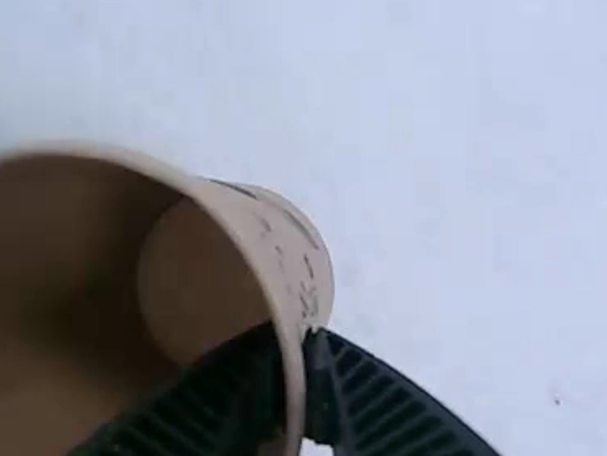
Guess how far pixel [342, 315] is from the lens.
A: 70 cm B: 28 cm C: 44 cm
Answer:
B
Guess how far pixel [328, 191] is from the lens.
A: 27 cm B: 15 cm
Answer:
A
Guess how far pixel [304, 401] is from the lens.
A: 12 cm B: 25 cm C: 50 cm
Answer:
A
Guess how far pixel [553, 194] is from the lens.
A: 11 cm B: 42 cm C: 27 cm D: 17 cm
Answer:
C
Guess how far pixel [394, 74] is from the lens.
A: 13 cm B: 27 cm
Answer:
B
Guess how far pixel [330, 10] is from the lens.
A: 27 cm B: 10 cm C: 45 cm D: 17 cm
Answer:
A
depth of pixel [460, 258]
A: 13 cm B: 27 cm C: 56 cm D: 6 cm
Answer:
B
